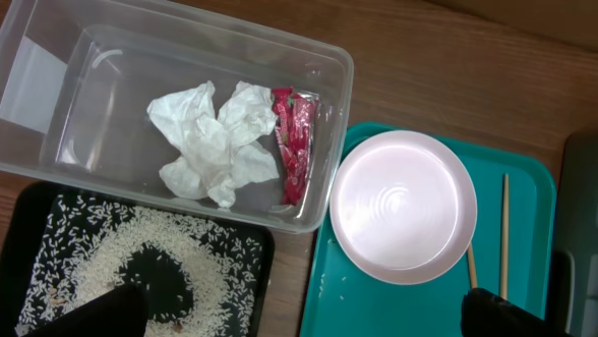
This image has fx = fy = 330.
Question: Sideways adjustment for the black tray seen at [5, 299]?
Answer: Left by 32.2 centimetres

Question: Left or right of the gripper: the white napkin seen at [222, 162]?
Answer: Left

Question: How far does the hand need to go straight ahead to be even with the black tray?
Answer: ~19.0 centimetres

Question: Along the line the hand is pointing, how far ahead of the fingertips does the white napkin seen at [222, 162] lie?
Answer: ~26.4 centimetres

